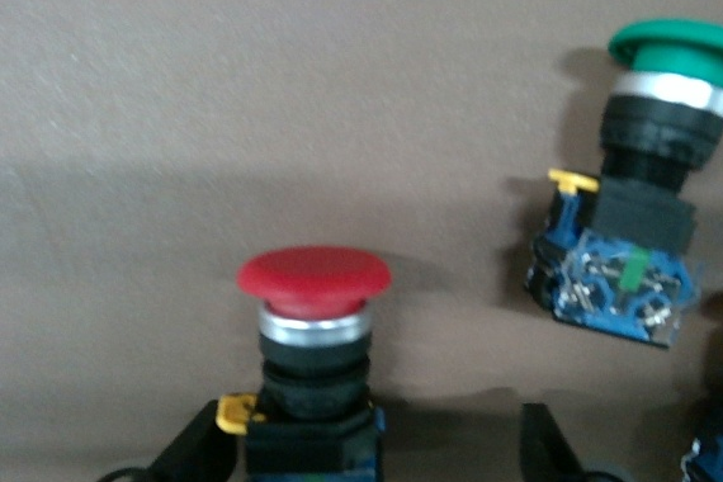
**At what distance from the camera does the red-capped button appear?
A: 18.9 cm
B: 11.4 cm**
B

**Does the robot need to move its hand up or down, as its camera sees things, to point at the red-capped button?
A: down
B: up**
B

